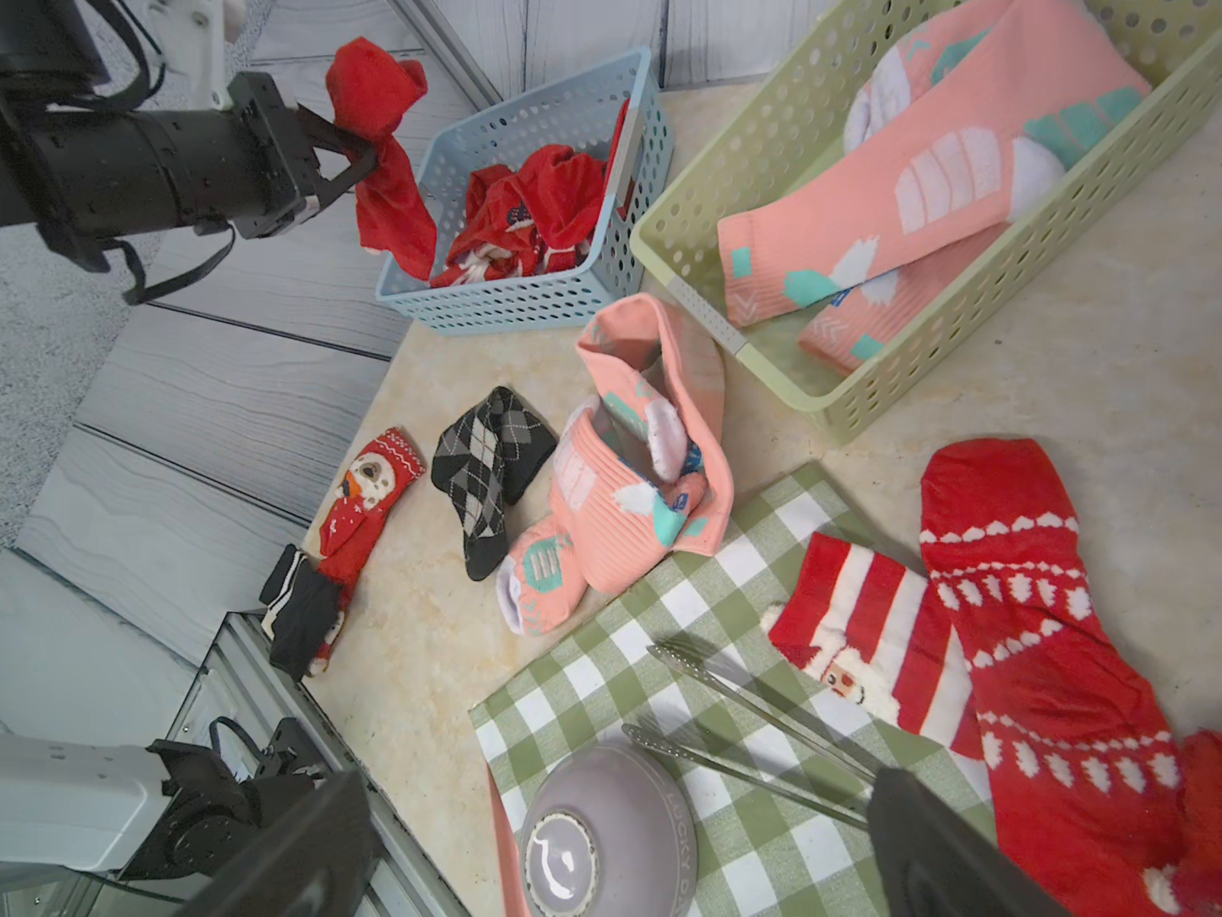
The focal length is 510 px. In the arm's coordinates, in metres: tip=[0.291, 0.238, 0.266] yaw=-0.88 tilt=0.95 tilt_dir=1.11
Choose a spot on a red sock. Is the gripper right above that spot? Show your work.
Red sock: pixel (1077, 740)
Going straight down, the gripper lands at: (834, 732)
Error right in the image ≈ 0.108 m
Error up in the image ≈ 0.000 m
Image right, in the arm's axes = (cos(yaw), sin(yaw)) = (cos(-0.88), sin(-0.88)) = (0.637, -0.771)
Image up, in the arm's axes = (-sin(yaw), cos(yaw)) = (0.771, 0.637)
Move = error right * image right + error up * image up = 0.108 * (0.637, -0.771) + 0.000 * (0.771, 0.637) = (0.069, -0.083) m
Goal = tip + move = (0.291, 0.238) + (0.069, -0.083) = (0.360, 0.155) m
Distance to move = sqrt(0.069^2 + (-0.083)^2) = 0.108 m
Lined up (within 0.02 m)? 0.108 >= 0.02, so no
